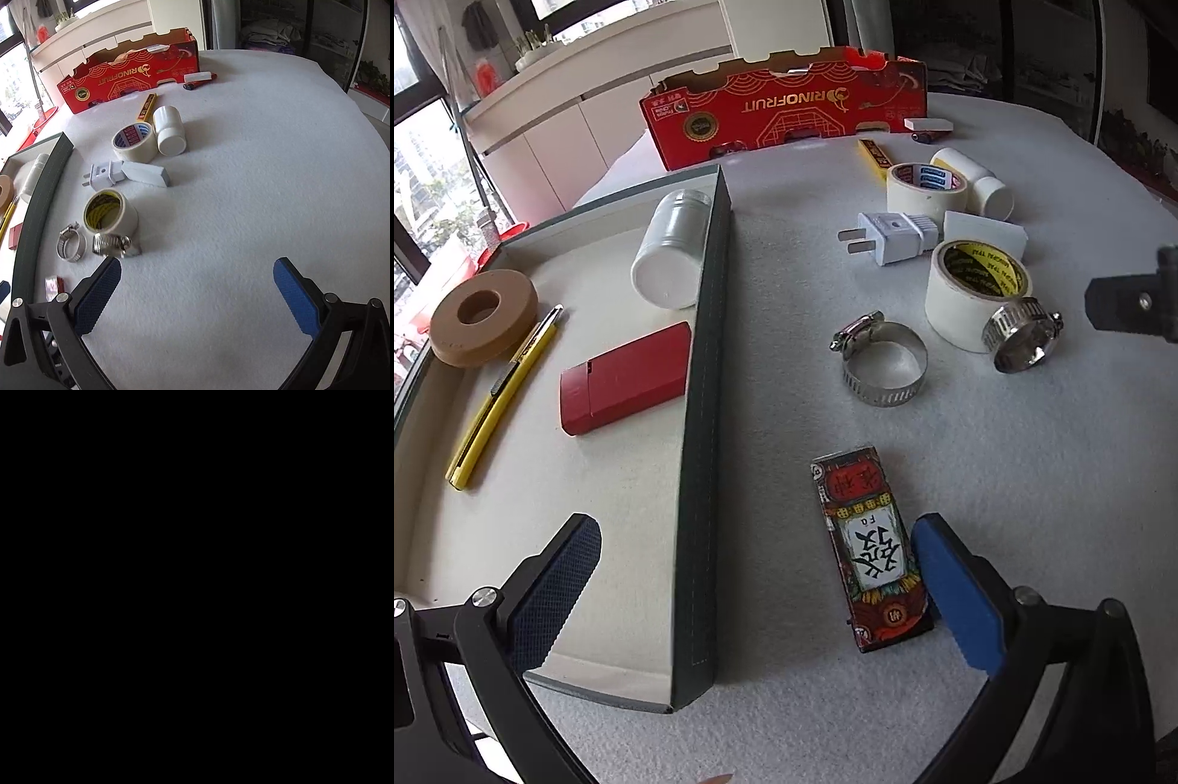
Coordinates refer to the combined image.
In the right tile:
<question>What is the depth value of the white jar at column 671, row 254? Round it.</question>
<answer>0.16 m</answer>
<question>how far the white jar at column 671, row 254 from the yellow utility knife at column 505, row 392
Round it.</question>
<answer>0.12 m</answer>
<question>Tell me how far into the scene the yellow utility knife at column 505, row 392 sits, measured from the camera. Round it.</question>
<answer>0.17 m</answer>
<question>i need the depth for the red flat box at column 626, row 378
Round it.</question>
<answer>0.15 m</answer>
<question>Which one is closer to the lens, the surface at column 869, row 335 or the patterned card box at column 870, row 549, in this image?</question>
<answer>The patterned card box at column 870, row 549</answer>
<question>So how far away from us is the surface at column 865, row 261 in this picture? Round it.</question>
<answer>0.19 m</answer>
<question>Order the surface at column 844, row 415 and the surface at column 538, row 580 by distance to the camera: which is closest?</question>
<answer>The surface at column 538, row 580</answer>
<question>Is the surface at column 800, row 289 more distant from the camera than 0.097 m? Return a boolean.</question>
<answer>True</answer>
